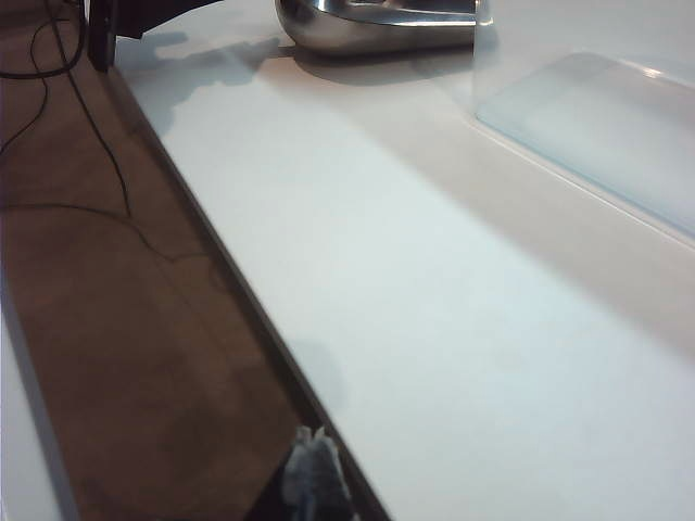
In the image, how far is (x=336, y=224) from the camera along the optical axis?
0.835 feet

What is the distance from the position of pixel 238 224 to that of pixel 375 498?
153 mm

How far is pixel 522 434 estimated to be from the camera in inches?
6.85

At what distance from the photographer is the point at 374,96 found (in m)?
0.34

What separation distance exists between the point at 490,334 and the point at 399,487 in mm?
71

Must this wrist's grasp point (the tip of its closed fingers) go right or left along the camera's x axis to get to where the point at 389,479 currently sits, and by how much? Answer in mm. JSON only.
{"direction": "right", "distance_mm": 21}

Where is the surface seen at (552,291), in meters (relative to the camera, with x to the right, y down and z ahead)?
(0.086, 0.014, 0.215)

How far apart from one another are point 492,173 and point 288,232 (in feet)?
0.38

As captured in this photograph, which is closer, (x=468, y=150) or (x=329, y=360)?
(x=329, y=360)

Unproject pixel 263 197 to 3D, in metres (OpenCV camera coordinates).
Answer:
(-0.050, -0.034, 0.274)

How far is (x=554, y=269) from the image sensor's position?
22.3 centimetres

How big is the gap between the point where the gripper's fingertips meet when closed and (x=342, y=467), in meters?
0.09

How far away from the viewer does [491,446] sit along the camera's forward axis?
0.565 feet

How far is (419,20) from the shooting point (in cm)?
34.6

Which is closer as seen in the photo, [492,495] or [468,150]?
[492,495]

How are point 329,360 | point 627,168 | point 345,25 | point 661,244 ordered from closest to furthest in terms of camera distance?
1. point 329,360
2. point 661,244
3. point 627,168
4. point 345,25

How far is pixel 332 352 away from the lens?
20.3 cm

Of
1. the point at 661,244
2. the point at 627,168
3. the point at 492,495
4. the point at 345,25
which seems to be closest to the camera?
the point at 492,495

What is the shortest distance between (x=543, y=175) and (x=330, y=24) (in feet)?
0.59

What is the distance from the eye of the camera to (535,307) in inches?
8.26

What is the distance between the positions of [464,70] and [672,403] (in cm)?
25.7

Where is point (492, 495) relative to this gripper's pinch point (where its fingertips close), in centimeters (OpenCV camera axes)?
(5.4, 4.0, 6.6)

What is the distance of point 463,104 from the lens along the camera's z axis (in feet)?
1.05

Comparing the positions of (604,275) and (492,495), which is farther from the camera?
(604,275)

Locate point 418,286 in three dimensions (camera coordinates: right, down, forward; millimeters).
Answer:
(29, 12, 223)

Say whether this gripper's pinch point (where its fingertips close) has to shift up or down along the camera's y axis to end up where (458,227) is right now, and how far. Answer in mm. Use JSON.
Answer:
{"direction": "up", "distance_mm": 53}
